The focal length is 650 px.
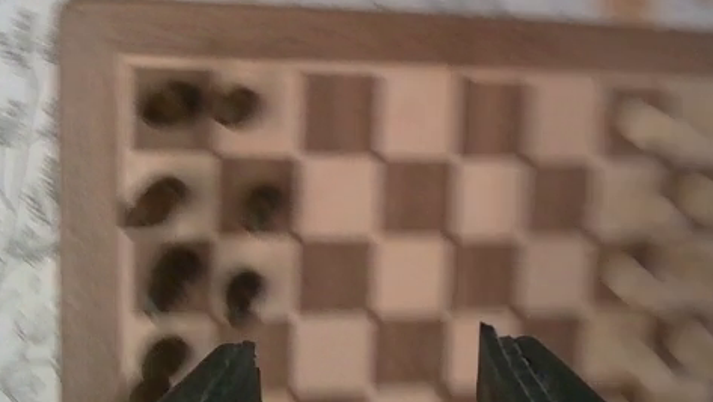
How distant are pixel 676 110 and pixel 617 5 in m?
0.052

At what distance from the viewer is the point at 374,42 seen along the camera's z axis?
0.762 feet

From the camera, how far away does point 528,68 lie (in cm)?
24.2

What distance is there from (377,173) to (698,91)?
0.135m

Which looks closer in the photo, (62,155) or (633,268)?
(62,155)

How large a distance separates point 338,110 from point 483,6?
3.11 inches

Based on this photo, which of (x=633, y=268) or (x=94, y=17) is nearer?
(x=94, y=17)

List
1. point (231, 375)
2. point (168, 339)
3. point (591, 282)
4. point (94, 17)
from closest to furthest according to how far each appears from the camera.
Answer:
point (231, 375) → point (94, 17) → point (168, 339) → point (591, 282)

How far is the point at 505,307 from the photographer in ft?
0.852

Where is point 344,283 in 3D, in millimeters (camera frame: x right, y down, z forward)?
(-5, 31, 249)

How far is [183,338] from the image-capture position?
0.804 ft

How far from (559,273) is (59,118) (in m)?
0.197

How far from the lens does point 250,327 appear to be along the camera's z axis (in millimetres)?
248

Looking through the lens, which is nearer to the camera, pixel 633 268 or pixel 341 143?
pixel 341 143

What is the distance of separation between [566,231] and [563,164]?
0.088 feet

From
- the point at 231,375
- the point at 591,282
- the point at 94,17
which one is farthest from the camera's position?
the point at 591,282

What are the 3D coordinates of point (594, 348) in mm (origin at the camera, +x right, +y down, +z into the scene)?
(98, 61, 269)

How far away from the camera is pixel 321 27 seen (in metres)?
0.229

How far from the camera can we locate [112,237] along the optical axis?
23.5 cm

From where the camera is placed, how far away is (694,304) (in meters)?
0.272

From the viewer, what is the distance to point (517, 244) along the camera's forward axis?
255 mm

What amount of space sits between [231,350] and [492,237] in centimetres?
17.8

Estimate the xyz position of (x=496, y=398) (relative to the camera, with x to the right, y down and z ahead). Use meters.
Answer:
(0.019, 0.027, 0.090)
